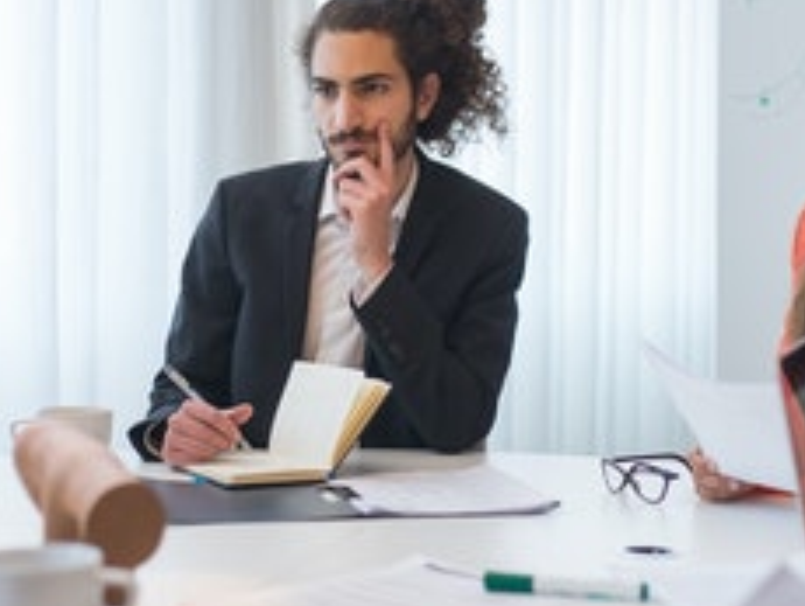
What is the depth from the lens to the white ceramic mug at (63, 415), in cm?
194.6
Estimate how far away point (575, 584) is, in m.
1.398
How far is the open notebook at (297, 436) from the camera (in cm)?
202.3
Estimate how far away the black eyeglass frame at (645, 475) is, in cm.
199.6
